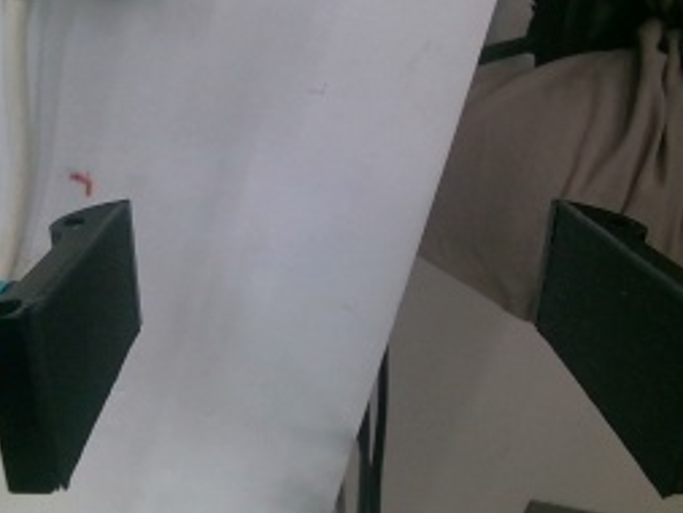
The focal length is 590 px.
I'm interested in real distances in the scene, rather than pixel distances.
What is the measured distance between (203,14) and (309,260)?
0.358 ft

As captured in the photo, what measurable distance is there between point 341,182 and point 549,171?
218 millimetres

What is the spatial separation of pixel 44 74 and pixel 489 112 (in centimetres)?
30.3

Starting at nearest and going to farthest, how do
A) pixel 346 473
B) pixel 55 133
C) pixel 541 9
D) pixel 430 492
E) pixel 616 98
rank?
1. pixel 55 133
2. pixel 346 473
3. pixel 616 98
4. pixel 541 9
5. pixel 430 492

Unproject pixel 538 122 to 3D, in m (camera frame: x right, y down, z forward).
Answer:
(0.135, -0.093, 0.416)

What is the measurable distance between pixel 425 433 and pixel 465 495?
0.174m

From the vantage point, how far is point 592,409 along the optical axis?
1129 mm

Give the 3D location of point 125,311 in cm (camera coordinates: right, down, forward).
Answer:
(-3.9, 1.0, 10.2)

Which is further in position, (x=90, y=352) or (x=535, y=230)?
(x=535, y=230)

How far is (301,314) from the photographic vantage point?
0.863 ft

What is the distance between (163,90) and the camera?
0.725 feet

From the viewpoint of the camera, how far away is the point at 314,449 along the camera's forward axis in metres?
0.288

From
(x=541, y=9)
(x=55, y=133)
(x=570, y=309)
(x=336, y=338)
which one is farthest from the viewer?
(x=541, y=9)

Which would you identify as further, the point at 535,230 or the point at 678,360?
the point at 535,230

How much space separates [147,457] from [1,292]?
0.222m

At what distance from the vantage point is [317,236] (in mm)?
253

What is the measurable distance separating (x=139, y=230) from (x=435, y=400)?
89.8 cm

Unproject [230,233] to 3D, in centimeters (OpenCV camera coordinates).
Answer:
(-4.7, -1.0, 24.5)

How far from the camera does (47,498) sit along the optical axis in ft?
0.884

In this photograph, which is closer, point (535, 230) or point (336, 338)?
point (336, 338)

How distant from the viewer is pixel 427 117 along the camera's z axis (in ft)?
0.803

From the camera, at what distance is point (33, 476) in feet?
0.247

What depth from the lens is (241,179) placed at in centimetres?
23.8
